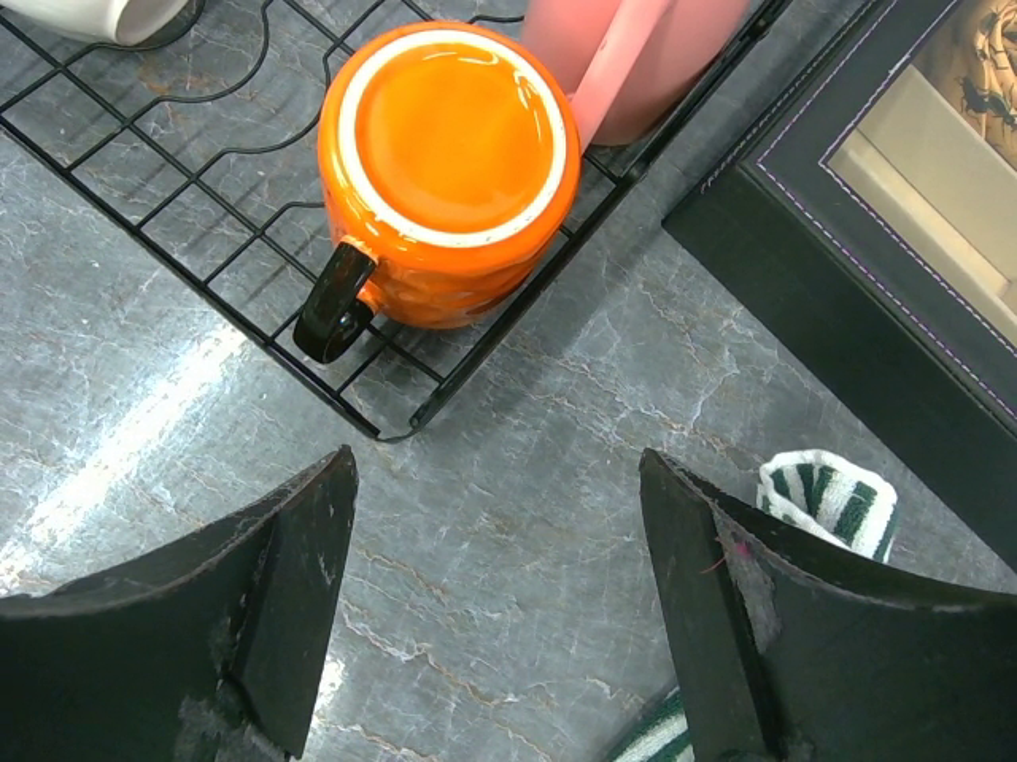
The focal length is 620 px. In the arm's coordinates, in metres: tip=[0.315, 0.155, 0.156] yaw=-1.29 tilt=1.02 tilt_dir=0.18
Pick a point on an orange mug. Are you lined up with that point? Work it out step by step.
Orange mug: pixel (450, 151)
Where the gripper would land if lowered straight down: (450, 472)
Gap right in the image ≈ -0.009 m
Gap up in the image ≈ 0.098 m
Image right, in the arm's axes = (cos(yaw), sin(yaw)) = (cos(-1.29), sin(-1.29)) = (0.277, -0.961)
Image up, in the arm's axes = (-sin(yaw), cos(yaw)) = (0.961, 0.277)
Move = gap right * image right + gap up * image up = -0.009 * (0.277, -0.961) + 0.098 * (0.961, 0.277) = (0.092, 0.036) m
Goal = tip + move = (0.315, 0.155) + (0.092, 0.036) = (0.407, 0.191) m
Length of the move = sqrt(0.092^2 + 0.036^2) = 0.099 m
Lined up (within 0.02 m)? 0.099 >= 0.02, so no
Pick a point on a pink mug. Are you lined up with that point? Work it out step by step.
Pink mug: pixel (623, 56)
Where the gripper would land if lowered straight down: (450, 472)
Gap right in the image ≈ 0.049 m
Gap up in the image ≈ 0.139 m
Image right, in the arm's axes = (cos(yaw), sin(yaw)) = (cos(-1.29), sin(-1.29)) = (0.277, -0.961)
Image up, in the arm's axes = (-sin(yaw), cos(yaw)) = (0.961, 0.277)
Move = gap right * image right + gap up * image up = 0.049 * (0.277, -0.961) + 0.139 * (0.961, 0.277) = (0.147, -0.009) m
Goal = tip + move = (0.315, 0.155) + (0.147, -0.009) = (0.462, 0.146) m
Length of the move = sqrt(0.147^2 + (-0.009)^2) = 0.147 m
Lined up (within 0.02 m)? 0.147 >= 0.02, so no
